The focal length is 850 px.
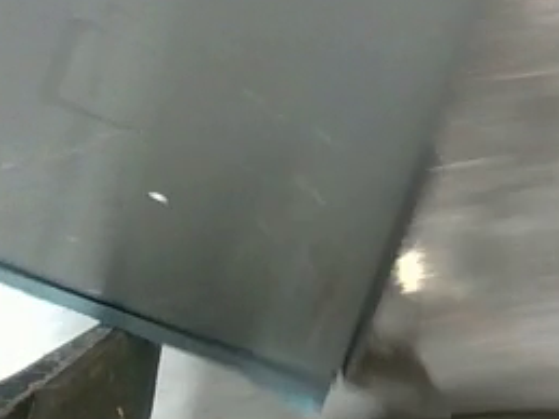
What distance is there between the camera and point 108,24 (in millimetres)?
172

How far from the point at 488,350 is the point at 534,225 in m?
0.029

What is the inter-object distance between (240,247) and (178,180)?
1.8 centimetres

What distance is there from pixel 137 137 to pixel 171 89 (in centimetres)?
1.2

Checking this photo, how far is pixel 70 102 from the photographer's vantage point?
17.4cm

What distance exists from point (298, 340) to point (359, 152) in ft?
0.135

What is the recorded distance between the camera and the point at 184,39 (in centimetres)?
17.2

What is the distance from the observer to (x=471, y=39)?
176 millimetres

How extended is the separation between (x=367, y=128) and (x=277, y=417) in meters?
0.065

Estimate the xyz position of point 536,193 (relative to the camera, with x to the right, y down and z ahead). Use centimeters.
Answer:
(5.6, -0.4, 17.9)

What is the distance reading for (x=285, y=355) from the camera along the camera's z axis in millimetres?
178

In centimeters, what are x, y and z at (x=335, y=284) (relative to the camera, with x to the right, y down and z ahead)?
(1.2, 1.6, 17.7)

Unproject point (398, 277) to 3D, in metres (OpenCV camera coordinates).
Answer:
(0.026, 0.015, 0.181)

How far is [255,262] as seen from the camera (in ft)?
0.574

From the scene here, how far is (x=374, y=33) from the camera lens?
0.566 ft

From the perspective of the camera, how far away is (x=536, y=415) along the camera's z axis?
18.2 centimetres

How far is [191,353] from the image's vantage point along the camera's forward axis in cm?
17.8
